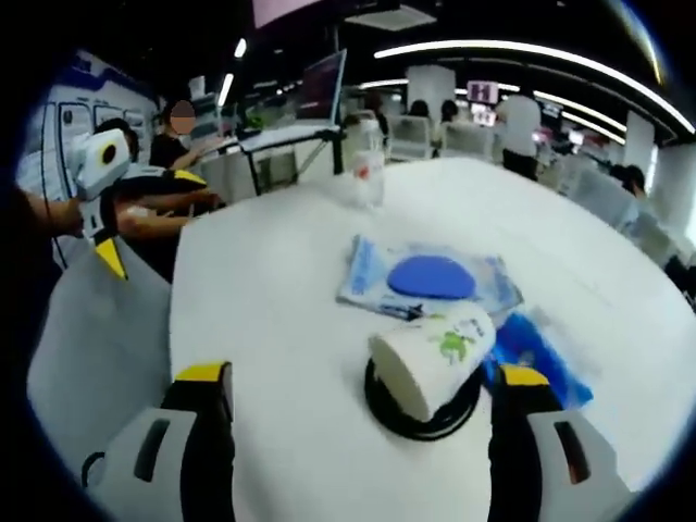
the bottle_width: 2.3 inches
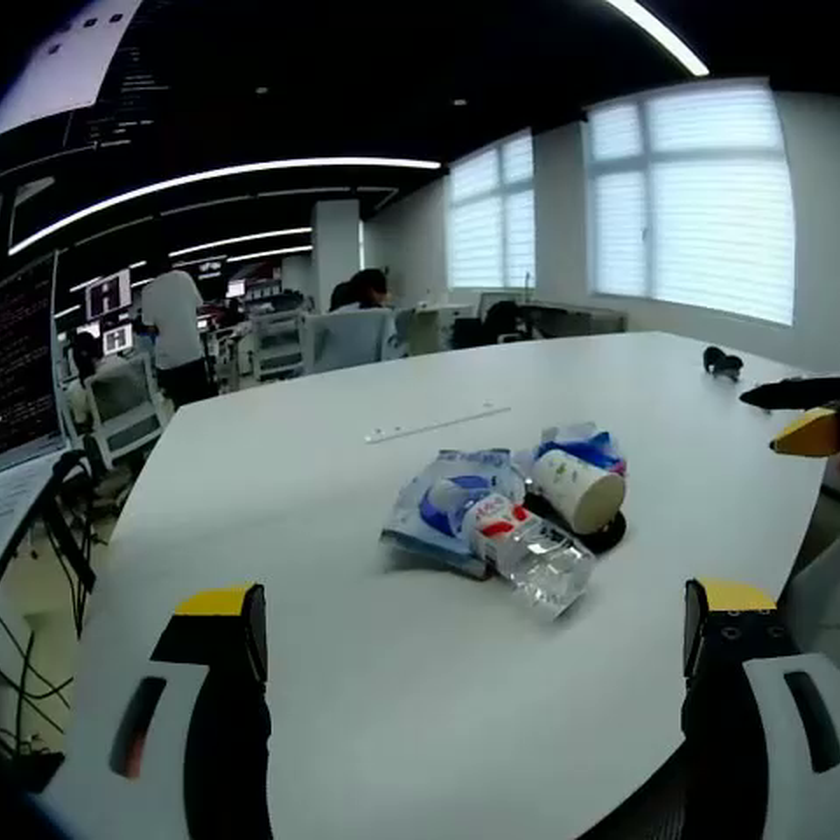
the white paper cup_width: 2.3 inches
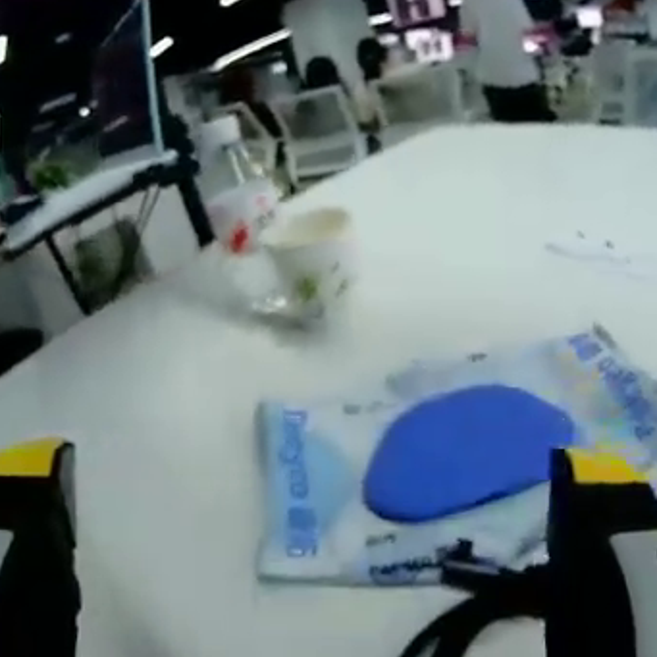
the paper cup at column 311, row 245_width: 2.3 inches
